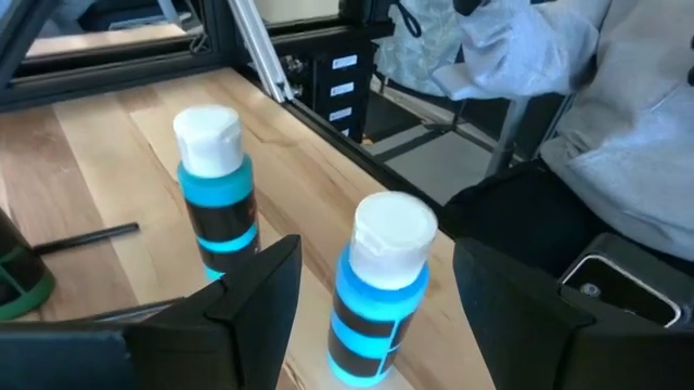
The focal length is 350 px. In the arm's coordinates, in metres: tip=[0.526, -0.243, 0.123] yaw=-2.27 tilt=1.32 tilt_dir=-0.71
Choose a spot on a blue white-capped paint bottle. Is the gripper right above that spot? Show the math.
Blue white-capped paint bottle: at (377, 284)
Going straight down, the gripper lands at: (380, 269)
Offset right in the image ~ 0.000 m
Offset up in the image ~ 0.001 m
Image right, in the arm's axes = (cos(yaw), sin(yaw)) = (cos(-2.27), sin(-2.27)) = (-0.644, -0.765)
Image up, in the arm's axes = (-sin(yaw), cos(yaw)) = (0.765, -0.644)
Move = offset right * image right + offset up * image up = 0.000 * (-0.644, -0.765) + 0.001 * (0.765, -0.644) = (0.001, -0.001) m
Target = tip + move = (0.526, -0.243) + (0.001, -0.001) = (0.527, -0.244) m
Length of the move = sqrt(0.001**2 + (-0.001)**2) = 0.001 m
Lined up (within 0.02 m)? 0.001 < 0.02, so yes
